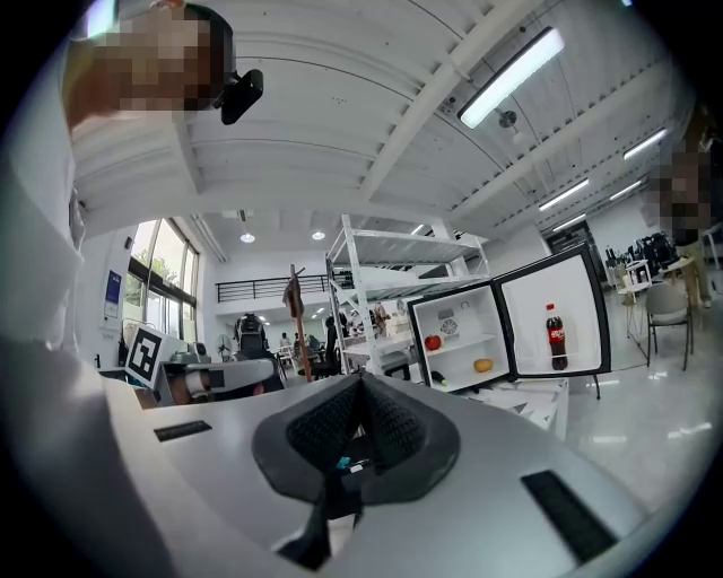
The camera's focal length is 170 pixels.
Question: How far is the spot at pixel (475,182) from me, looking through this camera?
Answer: ~2.17 metres.

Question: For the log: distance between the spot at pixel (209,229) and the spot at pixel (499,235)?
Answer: ~8.64 metres.

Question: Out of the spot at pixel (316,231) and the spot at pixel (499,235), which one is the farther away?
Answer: The spot at pixel (316,231).

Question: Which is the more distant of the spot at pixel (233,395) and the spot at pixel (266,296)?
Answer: The spot at pixel (266,296).

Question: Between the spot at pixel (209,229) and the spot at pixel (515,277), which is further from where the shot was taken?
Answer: The spot at pixel (209,229).

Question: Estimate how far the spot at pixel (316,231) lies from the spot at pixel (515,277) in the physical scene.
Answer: ~5.81 metres.

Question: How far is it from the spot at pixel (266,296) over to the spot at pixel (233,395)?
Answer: ~6.94 metres.

